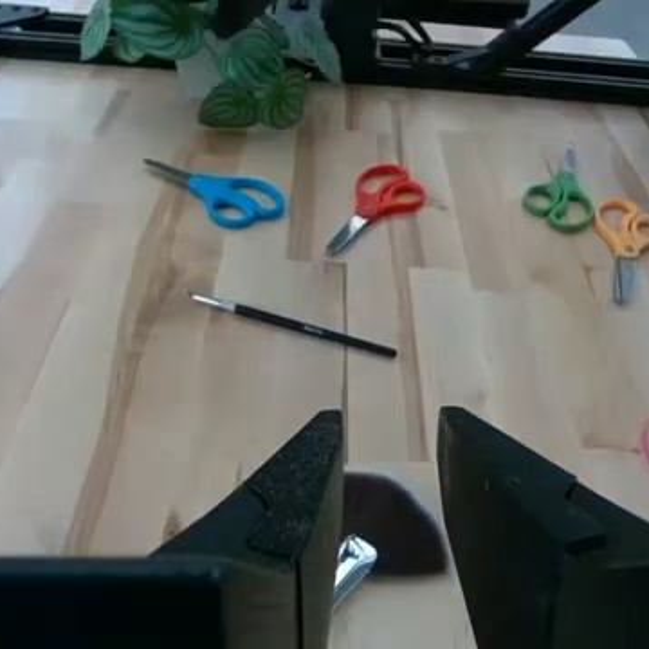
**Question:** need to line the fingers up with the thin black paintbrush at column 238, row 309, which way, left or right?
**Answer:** Left.

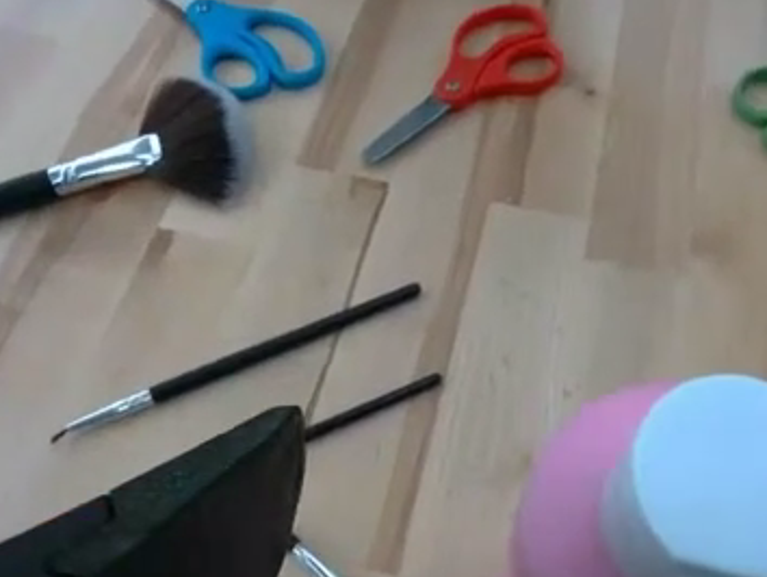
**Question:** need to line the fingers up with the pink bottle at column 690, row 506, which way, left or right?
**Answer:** Right.

